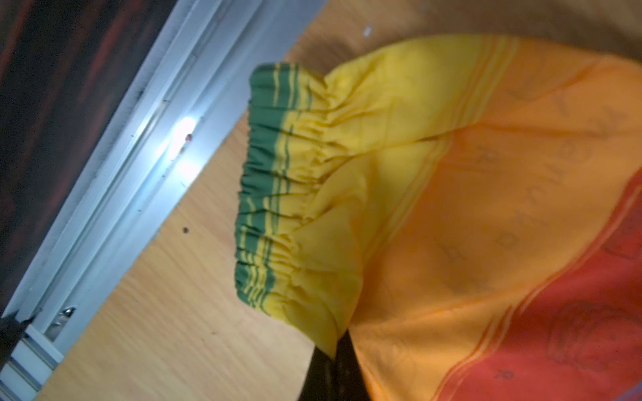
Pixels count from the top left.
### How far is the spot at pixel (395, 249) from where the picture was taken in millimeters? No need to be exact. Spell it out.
Ninety-three millimetres.

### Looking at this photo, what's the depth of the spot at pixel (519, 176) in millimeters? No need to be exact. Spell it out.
Eighty-one millimetres.

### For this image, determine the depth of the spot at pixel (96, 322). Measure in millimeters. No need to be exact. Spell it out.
One hundred thirty-two millimetres.

